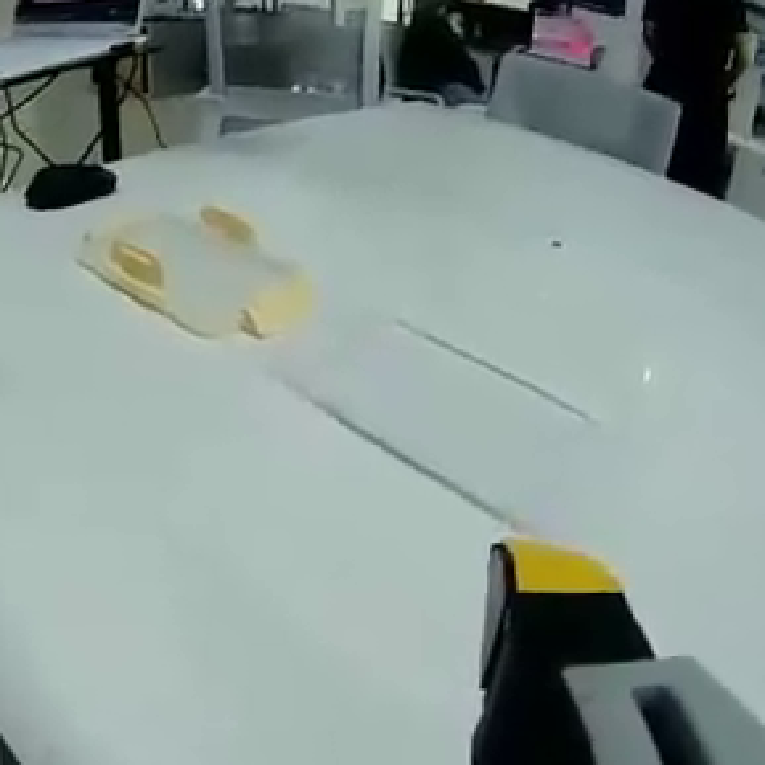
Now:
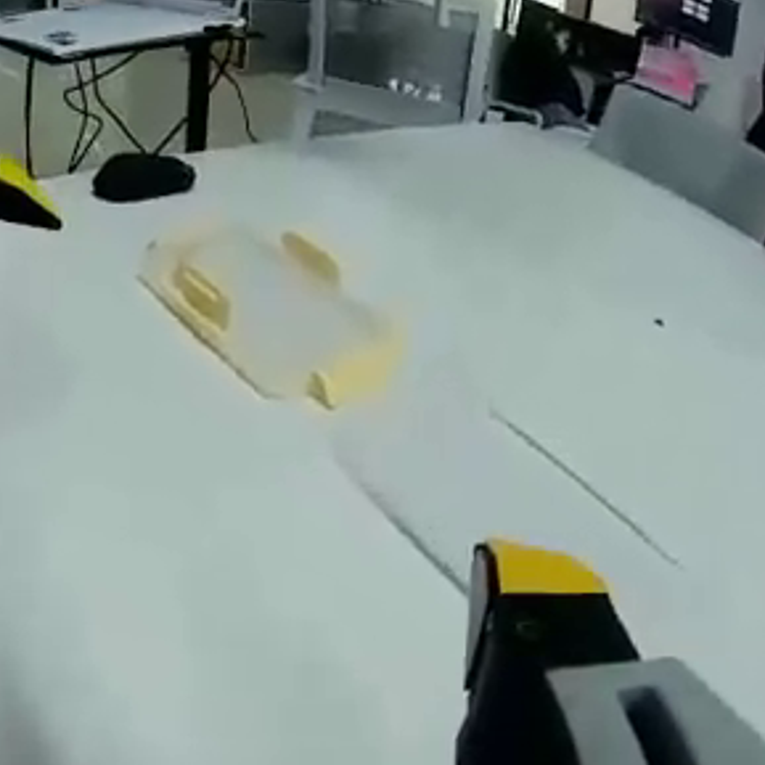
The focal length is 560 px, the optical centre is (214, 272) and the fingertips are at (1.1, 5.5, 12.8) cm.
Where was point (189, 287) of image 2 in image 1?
[125, 258]
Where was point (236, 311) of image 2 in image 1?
[168, 272]
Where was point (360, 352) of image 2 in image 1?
[282, 292]
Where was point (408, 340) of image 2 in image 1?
[326, 281]
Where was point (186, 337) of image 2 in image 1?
[125, 302]
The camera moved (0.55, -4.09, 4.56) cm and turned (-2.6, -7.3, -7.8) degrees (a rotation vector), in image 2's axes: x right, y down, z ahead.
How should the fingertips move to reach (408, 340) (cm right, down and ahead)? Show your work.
In image 1: (326, 281)
Lens distortion: small
Corrected for the turn = (326, 281) rotated by (2.6, 7.3, 7.8) degrees = (402, 276)
Parallax in y = 276 - 340 = -64 px
Pixels from centre = 276 - 272 = 4 px
Depth = (focal length · move down - pixels from centre · move ahead) / parallax = (560 · (-4.09) - 4 · 4.56) / (-64) = (-2290.4 - 18.24) / (-64) = -2308.64 / (-64) = 36.1 cm
Right of the camera ≈ 13.1 cm
Down from the camera ≈ 4.5 cm
From the fingertips = (right, down, depth) - fingertips = (13.1, 4.5, 36.1) - (1.1, 5.5, 12.8) = (12.0, -1.0, 23.3) cm
Between the fingers? no
